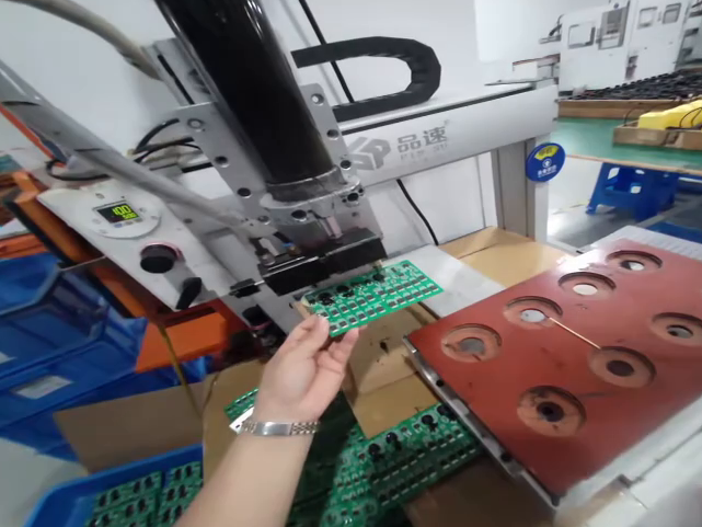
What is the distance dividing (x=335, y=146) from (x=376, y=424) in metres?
0.387

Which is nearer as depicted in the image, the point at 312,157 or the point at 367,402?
the point at 312,157

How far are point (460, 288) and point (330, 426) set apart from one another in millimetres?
320

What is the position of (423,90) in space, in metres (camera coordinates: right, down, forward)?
(0.096, -0.300, 0.435)

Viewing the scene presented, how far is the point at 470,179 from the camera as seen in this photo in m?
0.699

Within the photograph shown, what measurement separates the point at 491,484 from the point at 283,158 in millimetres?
407

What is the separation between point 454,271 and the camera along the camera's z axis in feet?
1.854

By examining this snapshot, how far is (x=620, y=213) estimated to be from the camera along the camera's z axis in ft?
6.021

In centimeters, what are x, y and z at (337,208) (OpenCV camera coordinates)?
(-0.8, -5.7, 27.3)

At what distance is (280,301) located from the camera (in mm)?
520

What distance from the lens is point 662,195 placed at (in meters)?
1.682

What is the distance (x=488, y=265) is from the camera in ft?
1.891

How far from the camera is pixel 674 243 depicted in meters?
1.210

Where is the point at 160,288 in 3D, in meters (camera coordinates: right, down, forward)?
(-0.209, 0.037, 0.437)

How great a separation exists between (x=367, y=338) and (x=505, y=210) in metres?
0.429

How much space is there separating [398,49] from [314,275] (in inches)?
14.72

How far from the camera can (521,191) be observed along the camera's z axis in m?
0.568

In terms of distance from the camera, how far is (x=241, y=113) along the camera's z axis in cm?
23.9

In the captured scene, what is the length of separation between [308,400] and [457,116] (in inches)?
17.31
